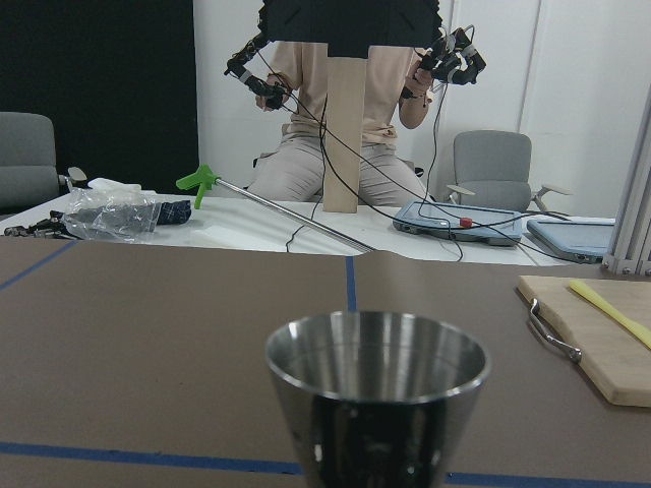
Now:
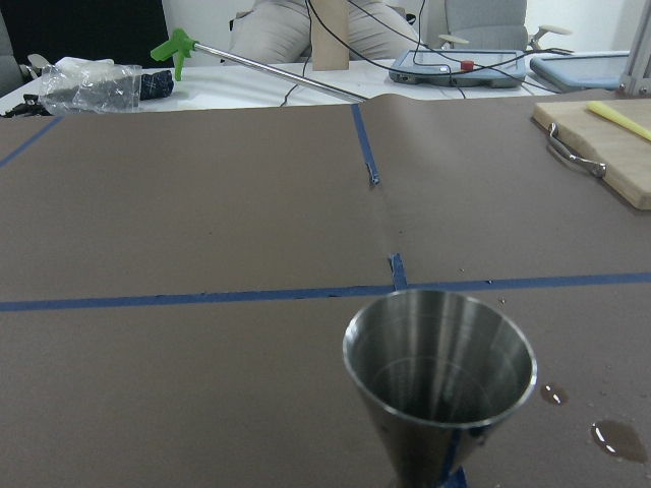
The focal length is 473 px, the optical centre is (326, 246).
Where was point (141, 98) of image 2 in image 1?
[158, 223]
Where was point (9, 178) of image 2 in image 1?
[9, 301]
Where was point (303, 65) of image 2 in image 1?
[314, 205]
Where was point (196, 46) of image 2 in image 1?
[218, 181]
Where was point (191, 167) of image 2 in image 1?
[183, 308]
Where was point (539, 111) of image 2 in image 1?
[523, 284]
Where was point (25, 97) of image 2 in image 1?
[52, 213]
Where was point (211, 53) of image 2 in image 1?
[230, 189]
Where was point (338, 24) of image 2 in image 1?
[349, 174]
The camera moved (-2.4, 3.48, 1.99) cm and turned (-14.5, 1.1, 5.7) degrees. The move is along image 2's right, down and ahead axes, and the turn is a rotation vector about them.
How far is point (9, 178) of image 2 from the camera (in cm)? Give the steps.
In image 1: (9, 301)
Lens distortion: small
Without the rotation = (9, 301) rotated by (14.5, -1.1, -5.7) degrees = (-1, 213)
Disparity in y = 213 − 178 = 35 px
Pixels from centre = 213 − 246 = -33 px
Depth = (focal length × move down − pixels from centre × move ahead) ÷ disparity = (473 × 3.48 − (-33) × 1.99) ÷ 35 = (1646.04 − (-65.67)) ÷ 35 = 1711.71 ÷ 35 = 48.9 cm
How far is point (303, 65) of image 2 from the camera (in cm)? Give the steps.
In image 1: (314, 205)
Lens distortion: small
Without the rotation = (314, 205) rotated by (14.5, -1.1, -5.7) degrees = (293, 81)
Disparity in y = 81 − 65 = 16 px
Pixels from centre = 81 − 246 = -165 px
Depth = (focal length × move down − pixels from centre × move ahead) ÷ disparity = (473 × 3.48 − (-165) × 1.99) ÷ 16 = (1646.04 − (-328.35)) ÷ 16 = 1974.39 ÷ 16 = 123.4 cm
